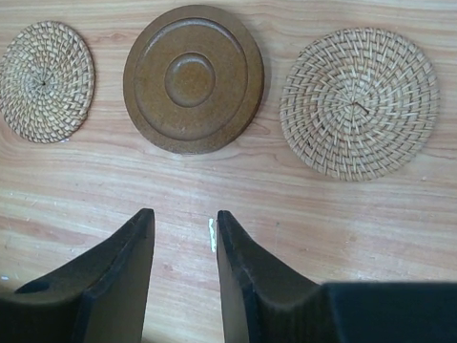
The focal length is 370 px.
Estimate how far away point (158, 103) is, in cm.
28.5
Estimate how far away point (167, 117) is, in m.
0.282
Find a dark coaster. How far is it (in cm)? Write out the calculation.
Pixel: (193, 77)
Opposite edges: (193, 6), (193, 153)
Size in the image = 153 - 6 = 147 px
Real size: about 10.8 cm
Distance = focal length * real size / size in the image = 370 * 10.8 / 147 = 27.2 cm
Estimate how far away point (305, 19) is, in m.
0.255
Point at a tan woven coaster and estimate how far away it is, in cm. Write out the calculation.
Pixel: (360, 101)
Opposite edges: (359, 29), (359, 181)
Size in the image = 181 - 29 = 152 px
Real size: about 10.0 cm
Distance = focal length * real size / size in the image = 370 * 10.0 / 152 = 24.3 cm
